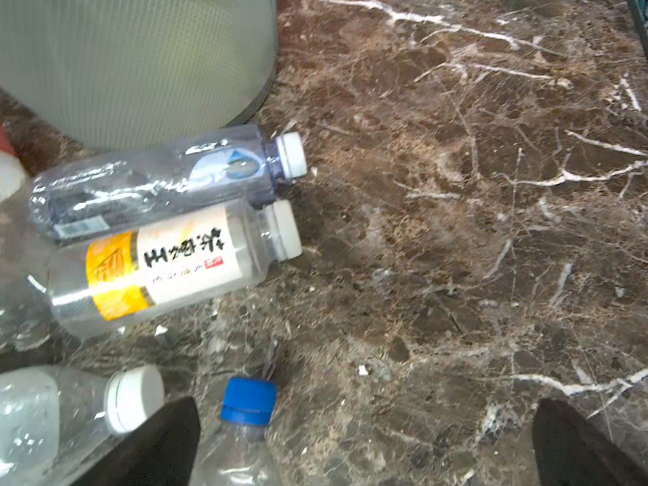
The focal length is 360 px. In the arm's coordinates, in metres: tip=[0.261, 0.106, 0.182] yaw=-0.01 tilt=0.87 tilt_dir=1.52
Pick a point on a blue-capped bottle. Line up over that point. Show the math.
Blue-capped bottle: at (239, 455)
Going straight down, the gripper lands at: (347, 394)
Error right in the picture ≈ -0.072 m
Error up in the picture ≈ -0.034 m
Picture right, in the arm's axes = (cos(yaw), sin(yaw)) = (cos(-0.01), sin(-0.01)) = (1.000, -0.010)
Picture up, in the arm's axes = (-sin(yaw), cos(yaw)) = (0.010, 1.000)
Move = error right × picture right + error up × picture up = -0.072 × (1.000, -0.010) + (-0.034) × (0.010, 1.000) = (-0.072, -0.033) m
New position = tip + move = (0.261, 0.106) + (-0.072, -0.033) = (0.189, 0.073) m
Distance to move = √((-0.072)² + (-0.033)²) = 0.079 m
Lined up before moving (within 0.02 m)? 0.079 ≥ 0.02, so no
